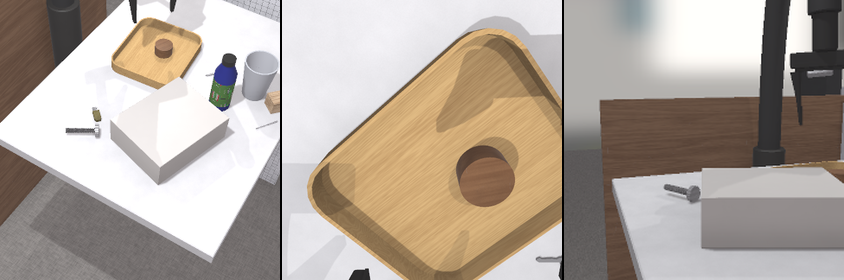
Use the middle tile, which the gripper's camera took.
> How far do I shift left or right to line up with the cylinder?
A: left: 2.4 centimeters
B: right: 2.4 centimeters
B
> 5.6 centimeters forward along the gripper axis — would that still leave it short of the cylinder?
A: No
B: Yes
B
